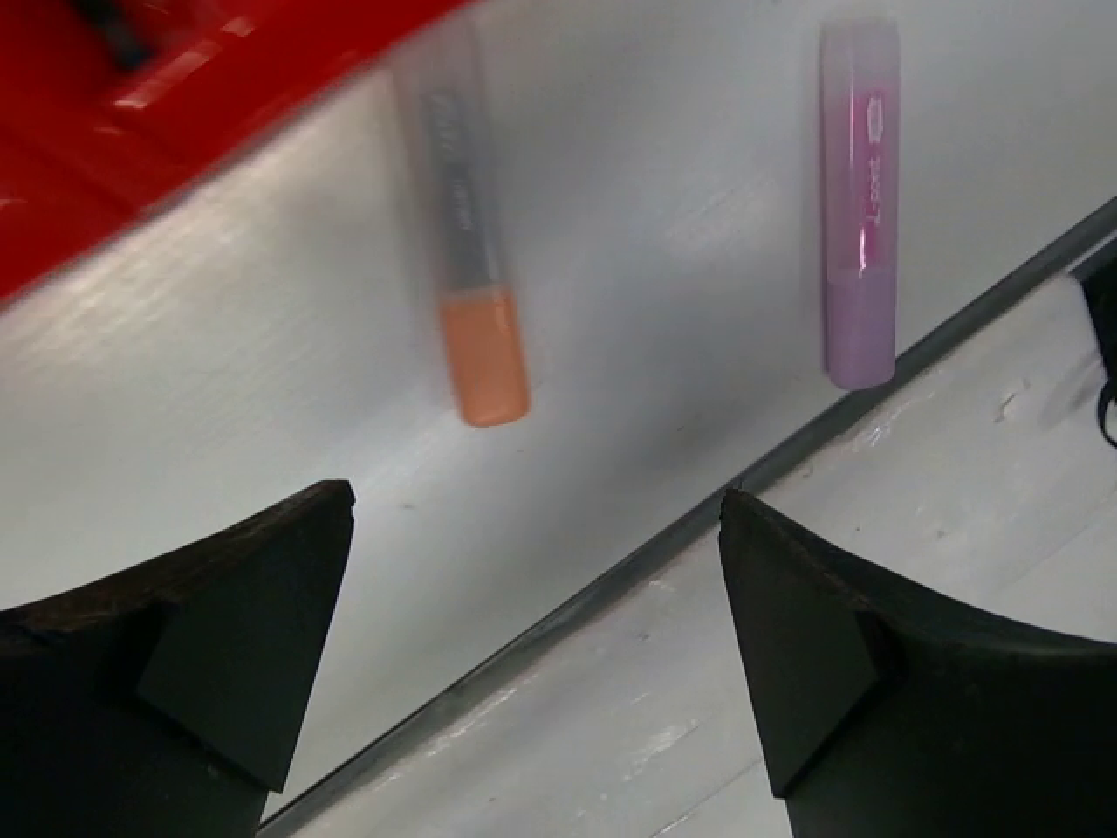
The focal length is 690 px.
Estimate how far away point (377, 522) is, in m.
0.244
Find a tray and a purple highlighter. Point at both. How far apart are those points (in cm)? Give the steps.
Tray: pixel (105, 142), depth: about 14.5 cm
Purple highlighter: pixel (859, 210), depth: about 22.4 cm
Difference in the image plane: about 19.6 cm
Depth difference = 22.4 - 14.5 = 7.9 cm
Total distance = sqrt(difference in the image plane^2 + depth difference^2) = sqrt(19.6^2 + 7.9^2) = 21.1 cm
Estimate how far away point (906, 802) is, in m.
0.071
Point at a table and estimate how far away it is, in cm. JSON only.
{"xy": [664, 350], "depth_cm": 24.2}
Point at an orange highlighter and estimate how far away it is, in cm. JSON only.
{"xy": [475, 315], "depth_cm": 20.8}
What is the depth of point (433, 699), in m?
0.284
